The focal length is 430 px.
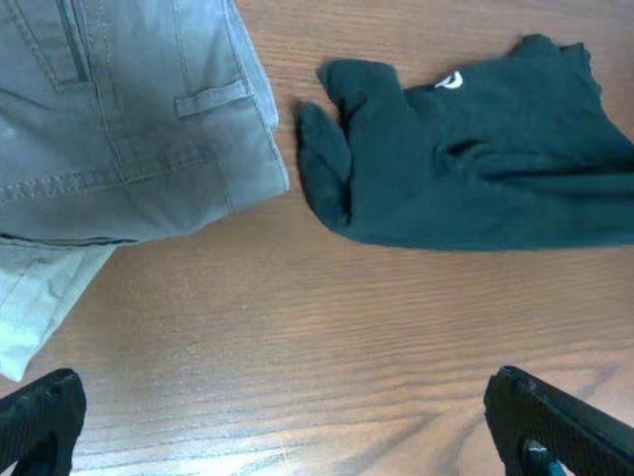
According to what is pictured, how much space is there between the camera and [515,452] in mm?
88

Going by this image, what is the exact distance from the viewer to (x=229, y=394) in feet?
0.90

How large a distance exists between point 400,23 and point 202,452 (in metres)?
0.39

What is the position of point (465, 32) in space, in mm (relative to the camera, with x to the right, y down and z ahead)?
(144, -201, 428)

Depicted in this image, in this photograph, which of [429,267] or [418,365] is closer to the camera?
[418,365]

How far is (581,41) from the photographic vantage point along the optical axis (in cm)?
48.9

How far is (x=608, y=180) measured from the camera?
43.3cm

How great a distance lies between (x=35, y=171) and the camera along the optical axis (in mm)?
182

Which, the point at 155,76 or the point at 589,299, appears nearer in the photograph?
the point at 155,76

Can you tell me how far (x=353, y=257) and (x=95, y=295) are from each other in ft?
0.59

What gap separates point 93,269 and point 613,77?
0.56 meters

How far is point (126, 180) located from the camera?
0.21 m

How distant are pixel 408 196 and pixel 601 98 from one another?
284 millimetres

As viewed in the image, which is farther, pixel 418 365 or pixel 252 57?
pixel 418 365

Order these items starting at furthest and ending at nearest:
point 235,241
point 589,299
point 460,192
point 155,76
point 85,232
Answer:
point 589,299, point 460,192, point 235,241, point 155,76, point 85,232

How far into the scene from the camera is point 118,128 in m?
0.22

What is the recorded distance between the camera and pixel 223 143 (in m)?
0.24

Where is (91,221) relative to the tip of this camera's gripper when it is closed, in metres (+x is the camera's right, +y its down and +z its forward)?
(-0.105, -0.042, 0.112)

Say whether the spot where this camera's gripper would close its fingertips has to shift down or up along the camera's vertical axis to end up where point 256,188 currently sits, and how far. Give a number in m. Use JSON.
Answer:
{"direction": "up", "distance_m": 0.062}

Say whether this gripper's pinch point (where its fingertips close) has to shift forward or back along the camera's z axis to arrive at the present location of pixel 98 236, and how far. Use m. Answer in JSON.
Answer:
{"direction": "forward", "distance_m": 0.119}

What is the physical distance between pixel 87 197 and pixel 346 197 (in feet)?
0.63

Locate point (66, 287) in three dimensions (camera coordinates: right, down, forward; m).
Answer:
(-0.147, 0.029, 0.241)

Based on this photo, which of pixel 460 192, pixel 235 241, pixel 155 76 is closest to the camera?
pixel 155 76

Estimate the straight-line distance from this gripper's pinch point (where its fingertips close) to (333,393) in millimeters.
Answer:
220

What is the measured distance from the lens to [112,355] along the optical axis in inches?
10.04

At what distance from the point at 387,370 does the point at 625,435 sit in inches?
10.32

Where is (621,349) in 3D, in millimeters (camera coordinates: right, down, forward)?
(277, 102, 408)
